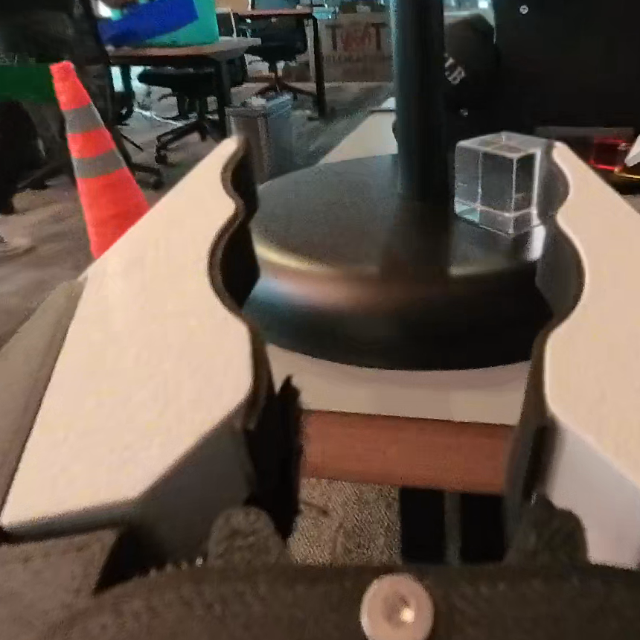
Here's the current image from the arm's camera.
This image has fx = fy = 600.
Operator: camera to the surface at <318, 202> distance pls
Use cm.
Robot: 34.1 cm or so.
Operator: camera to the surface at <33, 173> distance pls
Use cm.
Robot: 260.3 cm or so.
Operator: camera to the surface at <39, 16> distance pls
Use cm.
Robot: 173.2 cm or so.
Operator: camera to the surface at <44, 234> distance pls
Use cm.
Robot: 256.8 cm or so.
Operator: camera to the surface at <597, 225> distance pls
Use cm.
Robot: 9.6 cm or so.
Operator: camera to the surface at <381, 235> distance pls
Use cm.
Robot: 28.5 cm or so.
